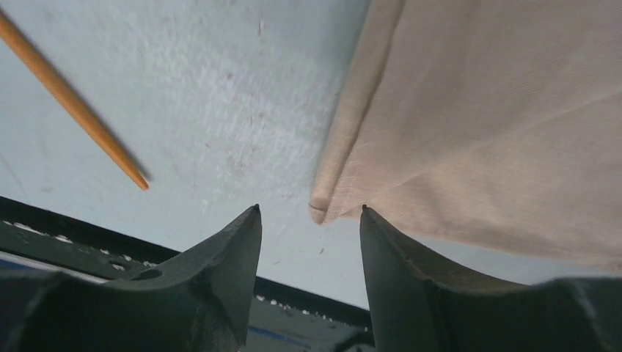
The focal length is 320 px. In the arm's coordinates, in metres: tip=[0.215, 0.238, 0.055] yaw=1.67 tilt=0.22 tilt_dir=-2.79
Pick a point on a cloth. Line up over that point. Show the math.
Cloth: pixel (474, 147)
Going straight down, the gripper lands at: (315, 154)
Offset right in the picture ≈ 0.088 m
Offset up in the picture ≈ 0.011 m
Picture right, in the arm's axes = (cos(yaw), sin(yaw)) = (cos(1.67), sin(1.67)) = (-0.099, 0.995)
Picture up, in the arm's axes = (-sin(yaw), cos(yaw)) = (-0.995, -0.099)
Move = offset right · picture right + offset up · picture up = 0.088 · (-0.099, 0.995) + 0.011 · (-0.995, -0.099) = (-0.020, 0.086) m
Goal = tip + move = (0.215, 0.238) + (-0.020, 0.086) = (0.195, 0.324) m
Length of the move = √((-0.020)² + 0.086²) = 0.088 m
Lined up before moving (within 0.02 m)? 0.088 ≥ 0.02, so no
